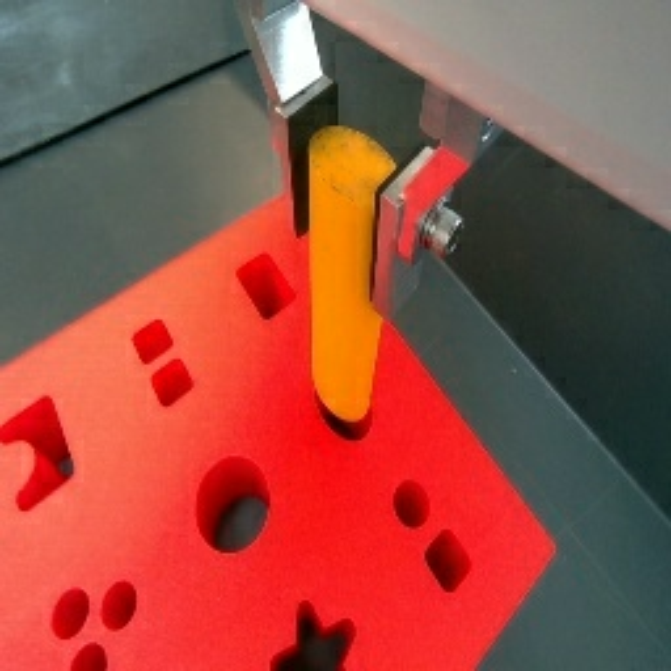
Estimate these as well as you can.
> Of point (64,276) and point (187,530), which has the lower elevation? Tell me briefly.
Of point (64,276) and point (187,530), point (64,276) is lower.
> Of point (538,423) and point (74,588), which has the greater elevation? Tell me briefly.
Of point (538,423) and point (74,588), point (74,588) is higher.
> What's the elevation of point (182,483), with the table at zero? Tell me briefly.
Measured up from the table, point (182,483) is at 5.1 centimeters.
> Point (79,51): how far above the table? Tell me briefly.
Relative to the table, the height of point (79,51) is 3.4 centimeters.
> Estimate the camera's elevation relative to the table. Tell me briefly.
The lens's height over the table is 25.1 centimeters.
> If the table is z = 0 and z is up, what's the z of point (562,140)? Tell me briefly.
Point (562,140) is 21.4 centimeters above the table.
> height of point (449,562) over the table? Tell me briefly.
Measured up from the table, point (449,562) is at 3.4 centimeters.
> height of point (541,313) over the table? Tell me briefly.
Point (541,313) is 2.6 centimeters above the table.
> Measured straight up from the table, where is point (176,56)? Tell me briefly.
Relative to the table, the height of point (176,56) is 1.6 centimeters.
